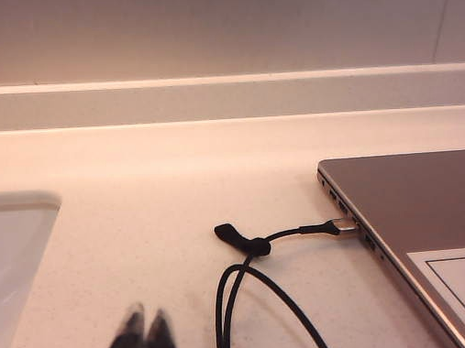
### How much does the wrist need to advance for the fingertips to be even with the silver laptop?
7.4 inches

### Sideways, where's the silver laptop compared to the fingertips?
Right by 6.6 inches

